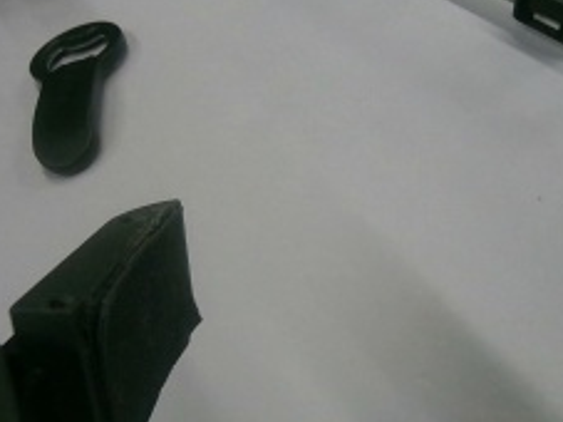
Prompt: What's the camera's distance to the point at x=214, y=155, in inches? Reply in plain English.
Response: Relative to the camera, the point at x=214, y=155 sits at a depth of 8.3 in.

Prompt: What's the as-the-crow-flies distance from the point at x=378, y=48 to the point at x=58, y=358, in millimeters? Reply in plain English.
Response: From the point at x=378, y=48 to the point at x=58, y=358 it is 187 mm.

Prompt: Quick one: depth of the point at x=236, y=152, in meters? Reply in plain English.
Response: The distance between the lens and the point at x=236, y=152 is 0.208 m.

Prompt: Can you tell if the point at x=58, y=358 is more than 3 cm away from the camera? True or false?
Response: True.

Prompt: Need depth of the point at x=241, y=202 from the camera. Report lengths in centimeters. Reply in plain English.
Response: Relative to the camera, the point at x=241, y=202 sits at a depth of 19.2 cm.

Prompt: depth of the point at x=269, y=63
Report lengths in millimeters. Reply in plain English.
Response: From the lens, the point at x=269, y=63 is about 237 mm away.

